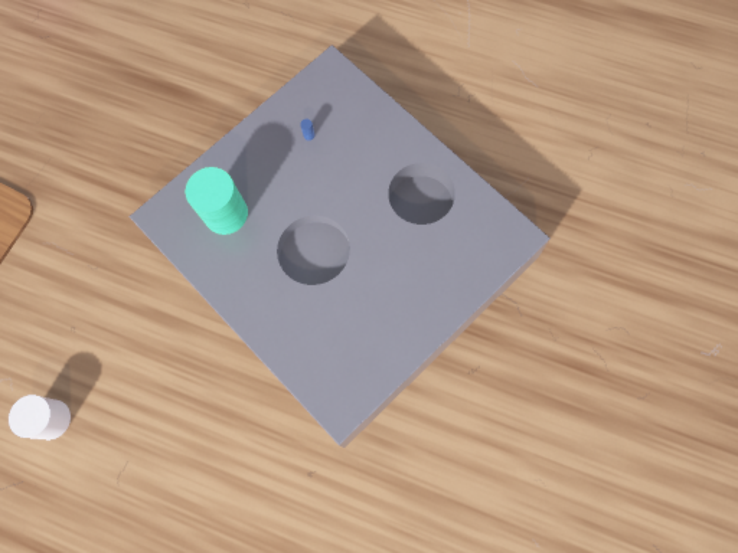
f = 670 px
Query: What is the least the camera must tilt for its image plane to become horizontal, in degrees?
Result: 17 deg
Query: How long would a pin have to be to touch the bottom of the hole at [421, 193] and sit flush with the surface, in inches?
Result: 0.5 in
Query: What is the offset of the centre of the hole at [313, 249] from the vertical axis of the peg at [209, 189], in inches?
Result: 1.6 in
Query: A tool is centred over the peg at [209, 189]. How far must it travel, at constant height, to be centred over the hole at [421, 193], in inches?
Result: 3.2 in
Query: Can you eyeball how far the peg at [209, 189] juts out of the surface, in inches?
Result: 1.0 in
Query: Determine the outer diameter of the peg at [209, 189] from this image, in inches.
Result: 0.7 in
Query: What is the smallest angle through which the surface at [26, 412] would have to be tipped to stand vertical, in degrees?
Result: 90 deg
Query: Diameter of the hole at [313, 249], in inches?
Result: 1.2 in
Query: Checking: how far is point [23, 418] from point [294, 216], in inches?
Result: 5.3 in
